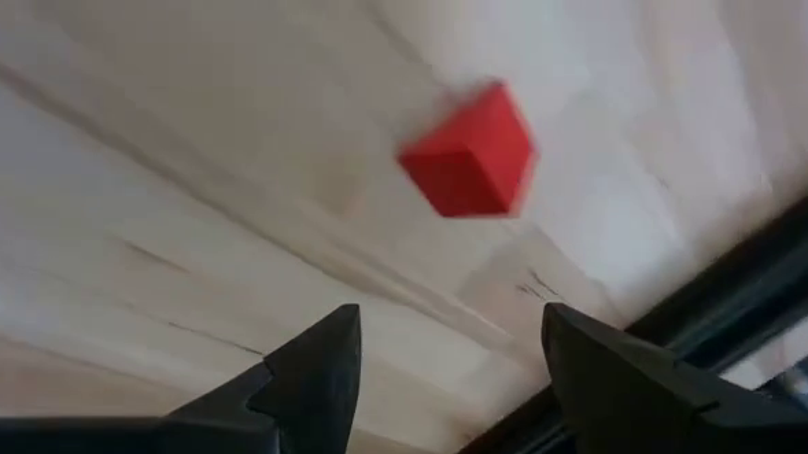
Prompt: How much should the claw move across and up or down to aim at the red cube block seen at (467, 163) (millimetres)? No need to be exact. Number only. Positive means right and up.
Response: +4, +32

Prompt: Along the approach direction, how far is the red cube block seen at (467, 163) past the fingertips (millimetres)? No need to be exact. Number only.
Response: 37

